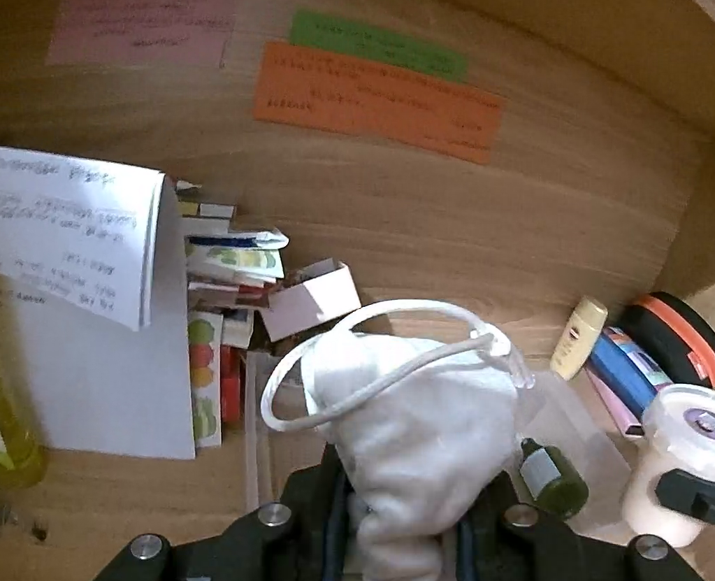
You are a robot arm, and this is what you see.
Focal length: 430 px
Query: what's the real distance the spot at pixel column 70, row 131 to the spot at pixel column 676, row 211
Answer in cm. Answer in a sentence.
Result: I get 65.1 centimeters.
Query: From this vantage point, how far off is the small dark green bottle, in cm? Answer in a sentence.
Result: The depth is 26.0 centimeters.
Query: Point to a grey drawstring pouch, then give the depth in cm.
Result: column 419, row 438, 7.2 centimeters
